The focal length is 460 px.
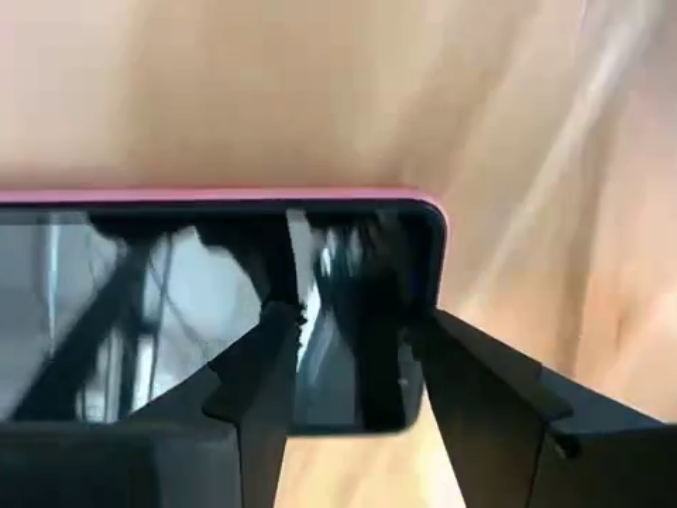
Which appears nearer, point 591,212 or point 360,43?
point 360,43

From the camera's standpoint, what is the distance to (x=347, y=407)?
0.122 metres

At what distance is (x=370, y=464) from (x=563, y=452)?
0.356 feet

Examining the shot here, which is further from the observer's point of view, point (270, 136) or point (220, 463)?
point (270, 136)

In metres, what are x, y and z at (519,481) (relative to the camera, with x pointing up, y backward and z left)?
(-0.032, -0.065, -0.026)

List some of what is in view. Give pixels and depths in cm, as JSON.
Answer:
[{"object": "pink-edged phone", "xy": [161, 305], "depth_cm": 10.8}]

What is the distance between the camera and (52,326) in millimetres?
108

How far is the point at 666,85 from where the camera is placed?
0.308 feet

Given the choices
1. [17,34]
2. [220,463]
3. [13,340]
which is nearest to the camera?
[220,463]

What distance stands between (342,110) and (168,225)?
0.045 m

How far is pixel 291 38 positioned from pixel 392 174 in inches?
1.36

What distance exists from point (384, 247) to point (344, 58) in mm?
41

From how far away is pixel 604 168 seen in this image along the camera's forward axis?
103mm

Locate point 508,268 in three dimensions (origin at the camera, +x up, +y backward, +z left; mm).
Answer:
(-4, -116, -43)

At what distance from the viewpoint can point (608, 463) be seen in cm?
4.8

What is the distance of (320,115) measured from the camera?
9.4cm

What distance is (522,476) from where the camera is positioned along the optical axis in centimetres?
6.4

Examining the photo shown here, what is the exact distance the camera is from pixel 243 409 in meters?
0.061
